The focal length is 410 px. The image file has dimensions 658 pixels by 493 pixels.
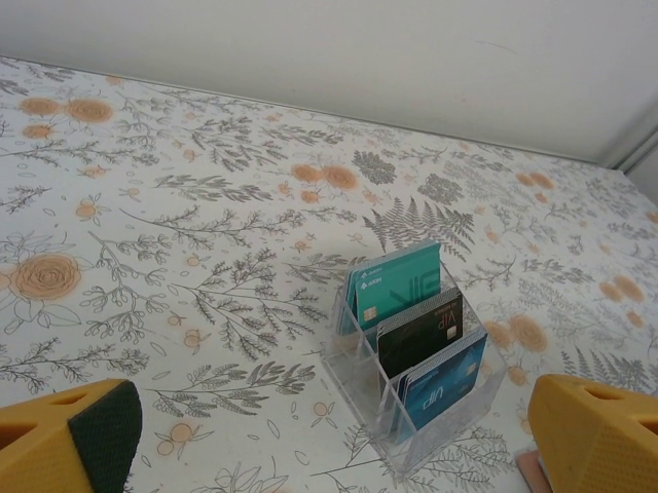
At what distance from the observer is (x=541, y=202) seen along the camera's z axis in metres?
0.576

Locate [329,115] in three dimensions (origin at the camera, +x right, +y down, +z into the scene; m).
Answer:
(0.007, -0.178, 0.547)

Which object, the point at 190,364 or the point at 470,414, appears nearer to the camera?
the point at 190,364

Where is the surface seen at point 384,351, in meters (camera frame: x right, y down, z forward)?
(0.038, 0.067, 0.259)

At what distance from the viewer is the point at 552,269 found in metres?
0.475

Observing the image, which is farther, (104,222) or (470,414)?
(104,222)

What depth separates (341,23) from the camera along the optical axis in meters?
0.516

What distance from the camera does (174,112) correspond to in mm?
441

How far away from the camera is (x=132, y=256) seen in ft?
1.011

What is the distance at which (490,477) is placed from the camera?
0.283 m

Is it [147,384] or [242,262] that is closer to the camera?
[147,384]

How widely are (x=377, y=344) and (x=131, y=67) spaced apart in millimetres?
471

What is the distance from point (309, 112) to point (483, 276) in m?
0.301

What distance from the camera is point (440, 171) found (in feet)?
1.782

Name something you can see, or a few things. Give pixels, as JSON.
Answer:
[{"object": "clear plastic stand", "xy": [355, 375]}]

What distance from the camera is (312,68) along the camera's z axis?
0.554 metres

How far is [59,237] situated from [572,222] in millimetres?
612

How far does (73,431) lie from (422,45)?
0.611m
